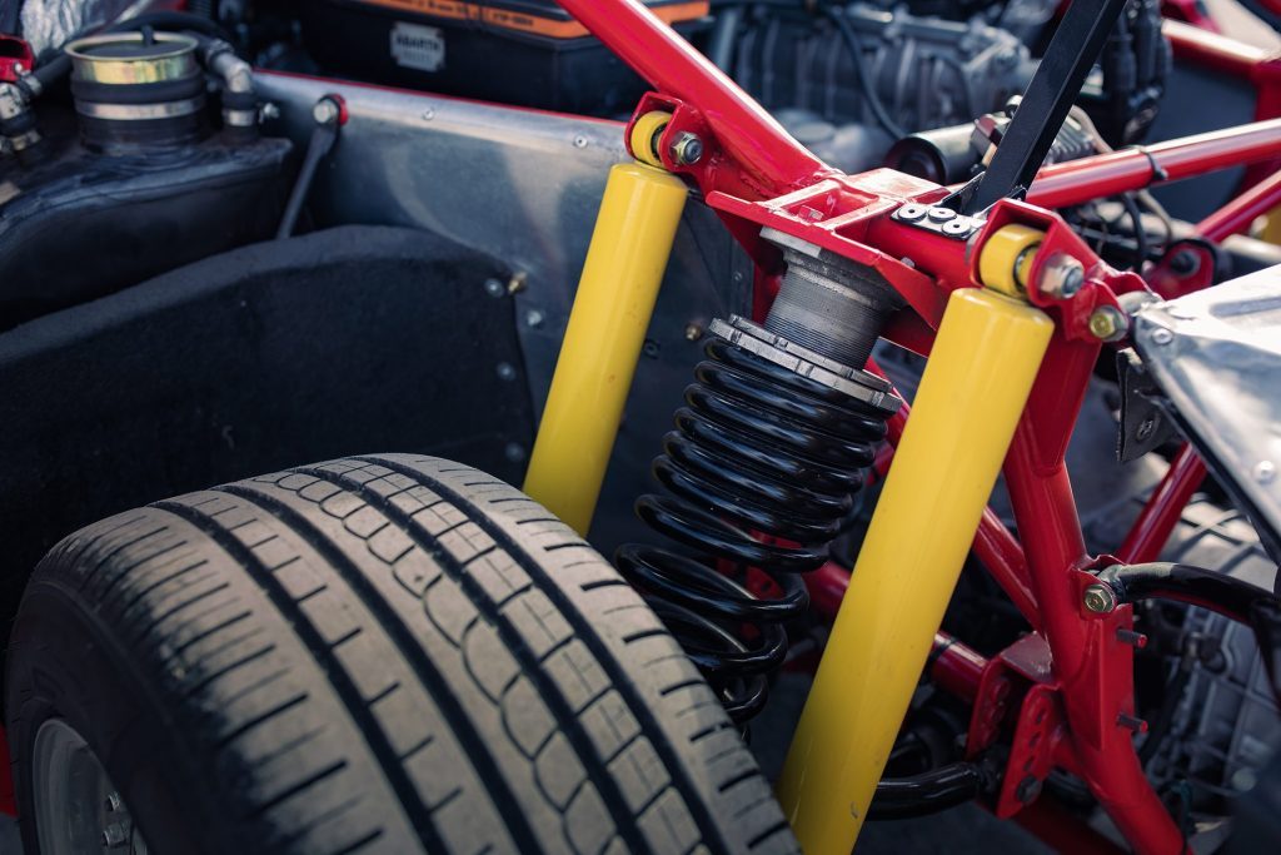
Question: The yellow shock absorber tube near column 604, row 339 — how wide is it in reality, in feet? Reply in plain English.
Answer: It's about 0.2 ft across.

